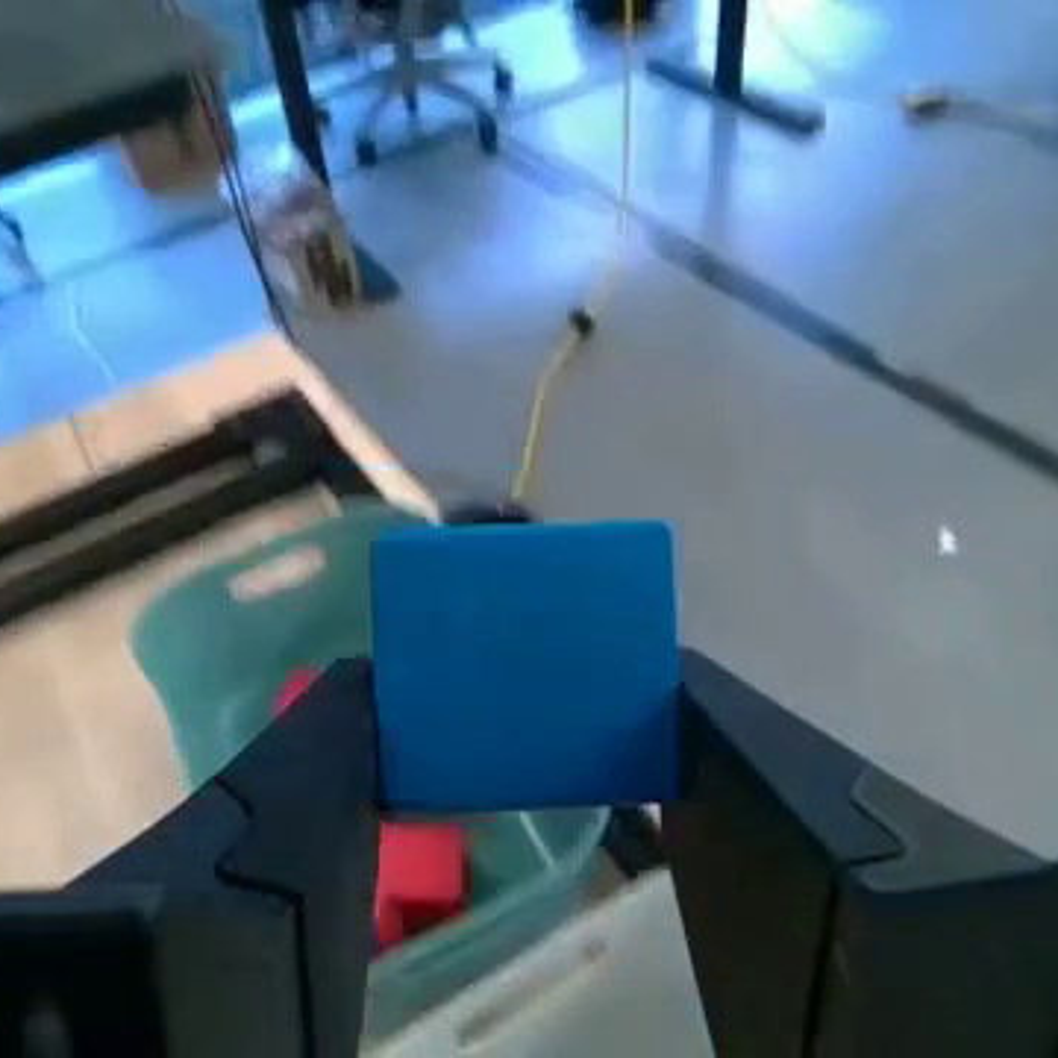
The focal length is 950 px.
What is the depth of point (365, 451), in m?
0.582
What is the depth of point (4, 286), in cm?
263.3
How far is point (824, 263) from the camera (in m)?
2.260
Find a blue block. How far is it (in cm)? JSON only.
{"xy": [524, 662], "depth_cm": 9.0}
